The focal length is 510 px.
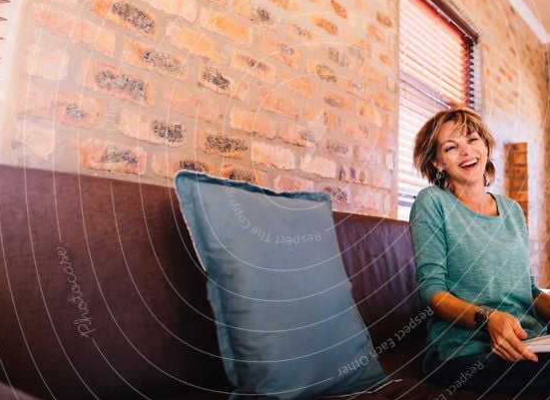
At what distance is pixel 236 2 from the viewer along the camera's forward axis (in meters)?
1.40

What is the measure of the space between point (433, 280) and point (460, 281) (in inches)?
3.2

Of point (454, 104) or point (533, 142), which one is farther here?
point (533, 142)

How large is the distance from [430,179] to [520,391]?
0.62 m

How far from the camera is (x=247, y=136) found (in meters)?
1.44

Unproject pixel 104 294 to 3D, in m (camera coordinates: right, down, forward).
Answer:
(-0.28, 0.15, 0.86)

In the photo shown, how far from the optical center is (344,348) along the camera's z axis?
0.96 metres

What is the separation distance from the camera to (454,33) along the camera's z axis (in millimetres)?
2877

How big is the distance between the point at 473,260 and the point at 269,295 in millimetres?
529

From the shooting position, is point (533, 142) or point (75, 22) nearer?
point (75, 22)

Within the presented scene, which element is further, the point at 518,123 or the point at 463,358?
the point at 518,123

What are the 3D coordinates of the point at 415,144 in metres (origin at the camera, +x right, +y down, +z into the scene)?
(0.40, -0.16, 1.42)

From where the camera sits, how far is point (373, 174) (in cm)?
203

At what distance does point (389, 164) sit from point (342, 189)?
0.41m

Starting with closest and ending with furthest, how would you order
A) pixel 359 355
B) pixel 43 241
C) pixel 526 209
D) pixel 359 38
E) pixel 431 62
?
pixel 43 241
pixel 359 355
pixel 359 38
pixel 431 62
pixel 526 209

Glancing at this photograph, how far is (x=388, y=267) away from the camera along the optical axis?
1497mm

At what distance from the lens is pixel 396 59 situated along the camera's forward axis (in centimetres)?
220

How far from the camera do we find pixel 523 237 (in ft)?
4.20

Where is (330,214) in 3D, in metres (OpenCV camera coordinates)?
(0.13, 0.03, 1.17)

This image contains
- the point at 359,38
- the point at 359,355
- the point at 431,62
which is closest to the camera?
the point at 359,355

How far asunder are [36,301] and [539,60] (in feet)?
14.8

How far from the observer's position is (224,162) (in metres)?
1.36

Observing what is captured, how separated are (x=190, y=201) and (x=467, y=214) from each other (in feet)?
2.28
